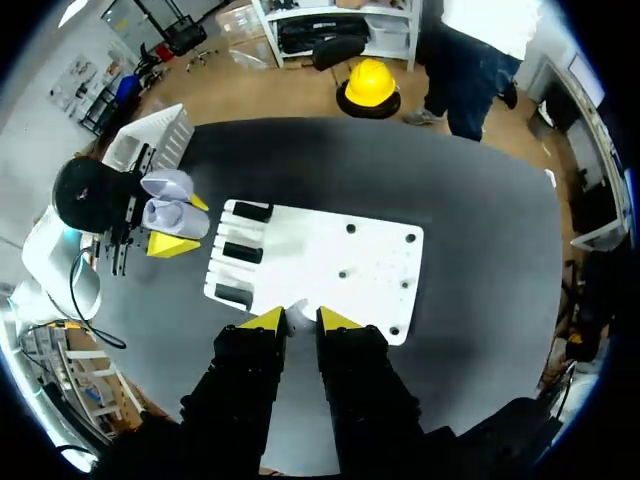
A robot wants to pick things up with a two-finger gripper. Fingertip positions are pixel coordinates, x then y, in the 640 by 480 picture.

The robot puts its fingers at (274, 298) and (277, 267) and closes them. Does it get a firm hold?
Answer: No

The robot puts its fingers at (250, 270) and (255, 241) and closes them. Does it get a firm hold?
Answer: Yes

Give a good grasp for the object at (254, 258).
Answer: [[243, 268], [248, 239]]

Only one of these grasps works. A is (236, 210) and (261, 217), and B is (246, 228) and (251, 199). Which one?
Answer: B

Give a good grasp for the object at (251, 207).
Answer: [[253, 229], [258, 200]]

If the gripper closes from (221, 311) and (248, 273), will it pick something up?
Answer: Yes

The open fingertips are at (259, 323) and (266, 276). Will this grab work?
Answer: No

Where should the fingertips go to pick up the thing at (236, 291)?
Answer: [[235, 309], [243, 280]]

